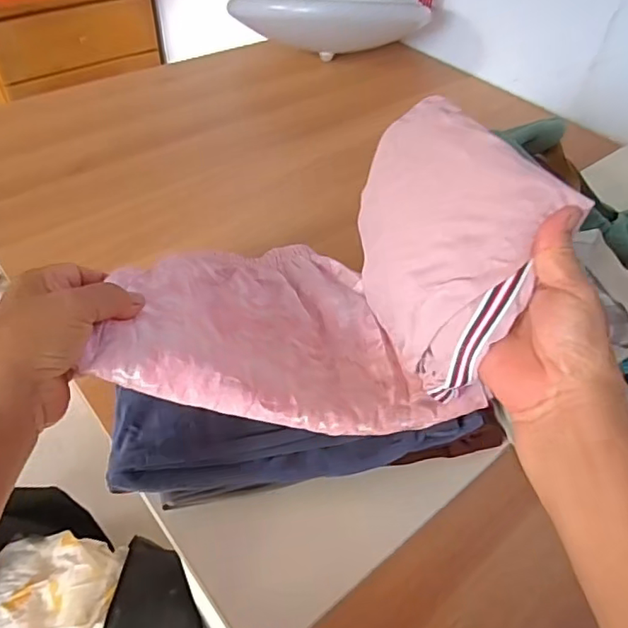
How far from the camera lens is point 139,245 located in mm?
608

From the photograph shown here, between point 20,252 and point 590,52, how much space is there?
2.678 ft

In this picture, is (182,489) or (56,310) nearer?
(56,310)

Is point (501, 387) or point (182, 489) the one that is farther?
point (182, 489)

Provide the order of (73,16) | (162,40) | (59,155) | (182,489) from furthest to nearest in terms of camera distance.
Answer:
(162,40)
(73,16)
(59,155)
(182,489)

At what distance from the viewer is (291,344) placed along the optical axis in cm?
42.9

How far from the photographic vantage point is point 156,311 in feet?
1.18

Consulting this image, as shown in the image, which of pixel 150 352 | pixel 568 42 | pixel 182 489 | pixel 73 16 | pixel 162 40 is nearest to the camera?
pixel 150 352

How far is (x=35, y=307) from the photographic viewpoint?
0.29 meters

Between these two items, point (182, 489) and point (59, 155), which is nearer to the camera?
point (182, 489)

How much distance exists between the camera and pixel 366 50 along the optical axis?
97.4 centimetres

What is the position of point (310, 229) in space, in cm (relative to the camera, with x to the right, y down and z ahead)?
(-0.3, -9.3, 60.0)

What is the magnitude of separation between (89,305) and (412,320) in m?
0.20

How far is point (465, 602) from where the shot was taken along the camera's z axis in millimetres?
362

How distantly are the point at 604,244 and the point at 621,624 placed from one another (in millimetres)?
387

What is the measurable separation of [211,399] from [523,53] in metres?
0.83

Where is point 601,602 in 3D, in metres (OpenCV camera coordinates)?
(0.140, 0.141, 0.267)

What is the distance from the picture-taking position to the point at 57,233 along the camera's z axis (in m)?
0.61

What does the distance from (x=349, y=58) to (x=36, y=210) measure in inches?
23.70

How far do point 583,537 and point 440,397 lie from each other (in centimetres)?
13.4

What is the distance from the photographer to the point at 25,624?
27.84 inches

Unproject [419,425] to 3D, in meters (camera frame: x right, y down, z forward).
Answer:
(0.074, 0.078, 0.386)

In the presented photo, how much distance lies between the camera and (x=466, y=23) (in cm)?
92.9
